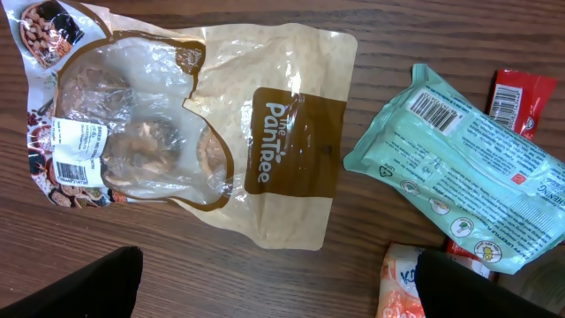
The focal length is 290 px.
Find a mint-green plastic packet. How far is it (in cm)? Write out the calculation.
Pixel: (459, 168)
Edge pixels: (436, 224), (505, 127)
Size in the image = √((505 - 436)² + (224 - 127)²) = 119 px
True size ≈ 6.7 cm
Depth = focal length · true size / size in the image = 290 · 6.7 / 119 = 16.3 cm
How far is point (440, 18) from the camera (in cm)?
18.3
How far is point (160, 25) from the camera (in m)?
0.21
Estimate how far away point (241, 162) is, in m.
0.19
